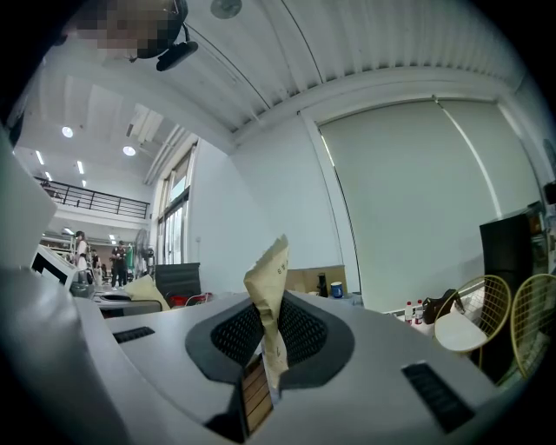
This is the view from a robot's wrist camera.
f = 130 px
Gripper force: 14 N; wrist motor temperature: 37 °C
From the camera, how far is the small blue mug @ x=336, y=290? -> 747mm
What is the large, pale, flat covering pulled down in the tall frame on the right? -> It looks like a roller blind covering a window.
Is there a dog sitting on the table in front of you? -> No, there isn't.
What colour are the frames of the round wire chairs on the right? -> The chair frames are gold.
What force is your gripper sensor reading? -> The gripper force reading is 14 N.
